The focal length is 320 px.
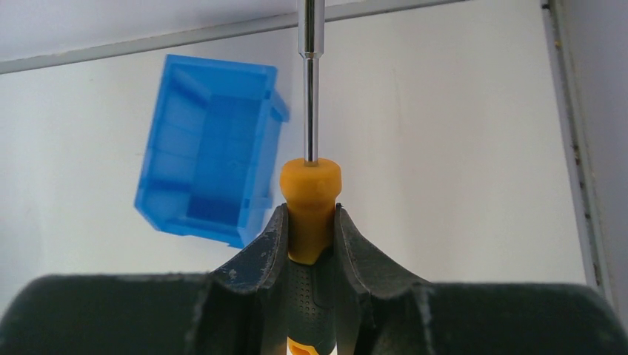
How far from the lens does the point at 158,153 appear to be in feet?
1.36

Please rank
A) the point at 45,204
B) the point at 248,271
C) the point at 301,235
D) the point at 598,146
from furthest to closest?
the point at 45,204
the point at 598,146
the point at 301,235
the point at 248,271

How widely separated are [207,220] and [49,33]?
40.3 cm

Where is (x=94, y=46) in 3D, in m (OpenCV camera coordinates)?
(-0.392, -0.232, 0.557)

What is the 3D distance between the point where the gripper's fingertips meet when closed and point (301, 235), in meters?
0.02

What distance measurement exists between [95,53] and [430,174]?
1.976ft

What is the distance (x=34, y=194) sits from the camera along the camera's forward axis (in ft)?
1.80

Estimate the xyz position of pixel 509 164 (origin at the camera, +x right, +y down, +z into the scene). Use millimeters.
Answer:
(276, -19, 453)

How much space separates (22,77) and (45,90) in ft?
0.18

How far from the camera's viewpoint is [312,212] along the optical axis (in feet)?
0.41

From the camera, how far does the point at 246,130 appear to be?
19.89 inches

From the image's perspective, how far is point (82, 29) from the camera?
1.681 ft

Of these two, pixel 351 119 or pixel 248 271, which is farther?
pixel 351 119

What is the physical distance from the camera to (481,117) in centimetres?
46.3

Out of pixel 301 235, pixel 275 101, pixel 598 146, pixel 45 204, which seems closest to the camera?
pixel 301 235

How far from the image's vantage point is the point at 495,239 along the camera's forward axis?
1.467 feet

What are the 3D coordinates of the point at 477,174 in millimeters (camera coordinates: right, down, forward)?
(231, -5, 458)

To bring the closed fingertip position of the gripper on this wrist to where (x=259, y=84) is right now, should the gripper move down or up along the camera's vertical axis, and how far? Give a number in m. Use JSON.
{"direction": "up", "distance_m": 0.145}

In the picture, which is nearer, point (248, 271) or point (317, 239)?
point (248, 271)

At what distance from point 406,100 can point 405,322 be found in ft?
1.58

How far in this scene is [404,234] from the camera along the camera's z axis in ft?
1.52

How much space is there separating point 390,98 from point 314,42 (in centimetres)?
38.5

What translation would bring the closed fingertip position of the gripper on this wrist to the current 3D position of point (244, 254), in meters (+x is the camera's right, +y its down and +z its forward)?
(-0.019, 0.005, -0.060)

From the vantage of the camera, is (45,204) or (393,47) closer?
(393,47)

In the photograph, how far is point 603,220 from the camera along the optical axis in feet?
1.50

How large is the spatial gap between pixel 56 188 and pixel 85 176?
0.06 metres

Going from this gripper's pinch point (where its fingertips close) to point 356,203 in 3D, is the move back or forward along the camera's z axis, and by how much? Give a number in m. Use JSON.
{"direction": "forward", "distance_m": 0.326}
